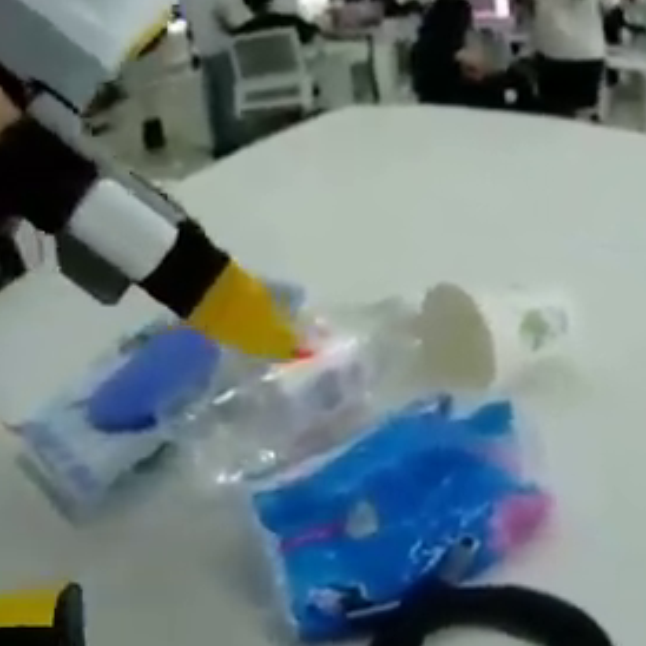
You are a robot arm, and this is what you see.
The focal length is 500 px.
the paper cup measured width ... 5.1 cm
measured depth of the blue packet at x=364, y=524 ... 21.3 cm
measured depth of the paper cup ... 25.2 cm
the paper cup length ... 8.7 cm
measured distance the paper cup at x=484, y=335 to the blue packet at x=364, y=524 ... 11.2 cm
